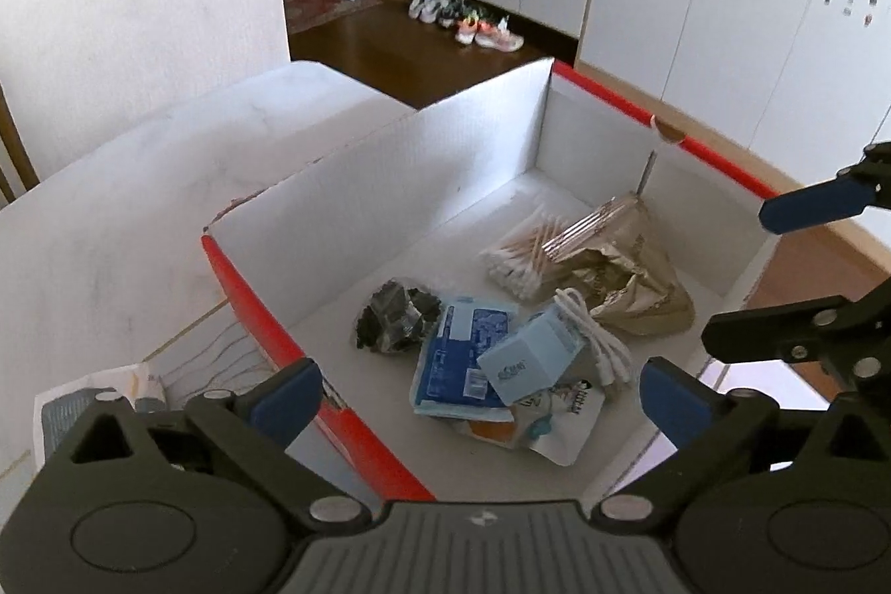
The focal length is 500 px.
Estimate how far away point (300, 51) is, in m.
2.096
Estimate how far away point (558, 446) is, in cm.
24.3
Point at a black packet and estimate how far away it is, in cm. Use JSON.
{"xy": [391, 316], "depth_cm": 27.1}
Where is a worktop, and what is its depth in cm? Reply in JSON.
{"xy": [90, 225], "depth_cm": 33.7}
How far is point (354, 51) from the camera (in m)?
2.087
